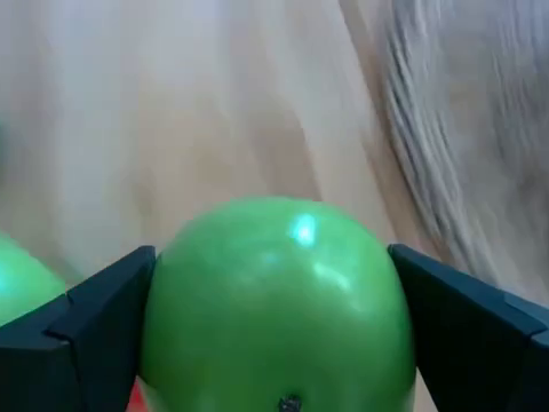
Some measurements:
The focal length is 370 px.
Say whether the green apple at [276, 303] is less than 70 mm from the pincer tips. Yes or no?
Yes.
